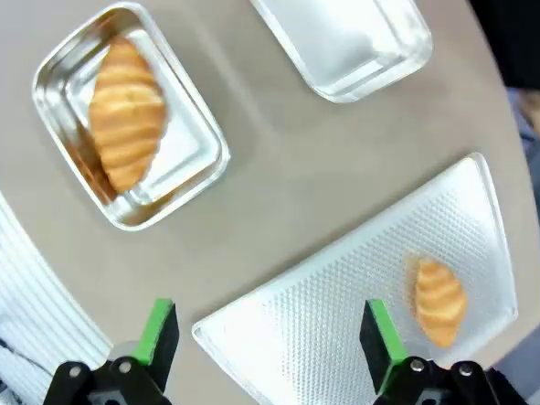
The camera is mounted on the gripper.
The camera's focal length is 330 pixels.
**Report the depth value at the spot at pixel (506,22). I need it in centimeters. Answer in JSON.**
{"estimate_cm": 32.6}

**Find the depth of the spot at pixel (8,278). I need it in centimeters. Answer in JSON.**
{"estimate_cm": 47.9}

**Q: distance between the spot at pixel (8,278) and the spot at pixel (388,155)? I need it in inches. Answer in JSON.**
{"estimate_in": 26.4}

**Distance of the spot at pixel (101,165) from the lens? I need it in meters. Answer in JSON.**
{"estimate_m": 0.299}

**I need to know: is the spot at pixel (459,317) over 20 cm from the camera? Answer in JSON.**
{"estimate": true}

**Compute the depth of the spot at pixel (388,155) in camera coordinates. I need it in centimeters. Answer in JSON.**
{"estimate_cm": 33.9}

